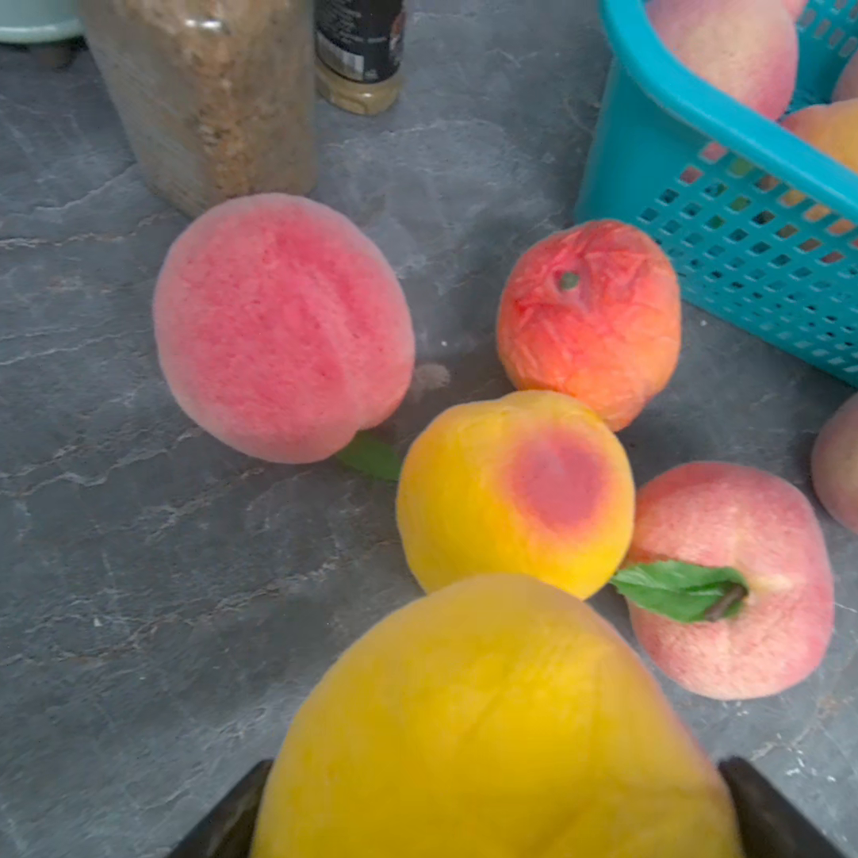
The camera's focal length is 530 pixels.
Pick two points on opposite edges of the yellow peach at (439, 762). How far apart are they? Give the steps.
Real span ≈ 6.2 cm
Opposite edges: (276, 762), (709, 762)
Apparent span = 709 - 276 = 433 px
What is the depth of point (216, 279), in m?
0.133
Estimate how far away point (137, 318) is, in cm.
19.2
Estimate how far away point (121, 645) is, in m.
0.171
